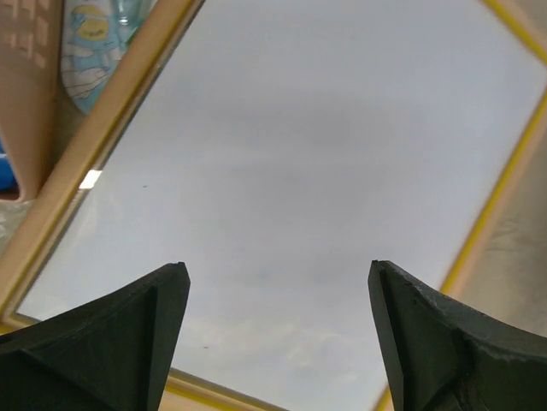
How far would the fingers have to move in a straight line to touch the small blue-and-white card? Tell me briefly.

roughly 208 mm

how far is the white sheet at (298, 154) in front of gripper along the direction its pointing
Tell me briefly.

Estimated 150 mm.

Where is the white sheet left-right relative to the gripper fingers, and how far? Tell me briefly.

That's 8 mm to the right.

